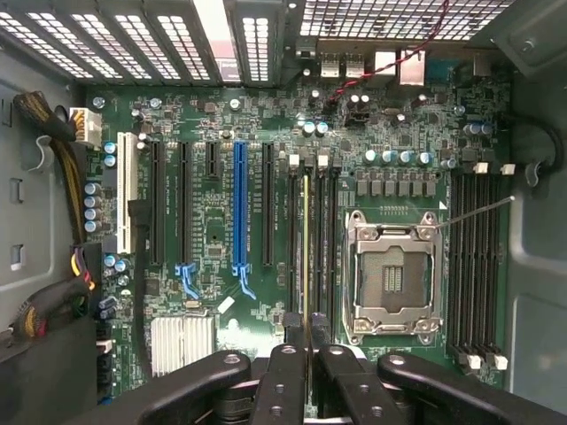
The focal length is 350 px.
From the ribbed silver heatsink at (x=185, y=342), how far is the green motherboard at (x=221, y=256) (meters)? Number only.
0.069

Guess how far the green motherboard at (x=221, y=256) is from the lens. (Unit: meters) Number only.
0.263

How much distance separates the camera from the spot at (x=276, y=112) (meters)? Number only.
0.262

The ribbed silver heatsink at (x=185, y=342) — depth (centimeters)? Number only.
25.8

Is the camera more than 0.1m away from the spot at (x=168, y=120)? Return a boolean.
true

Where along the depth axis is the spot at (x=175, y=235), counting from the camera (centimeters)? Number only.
26.2

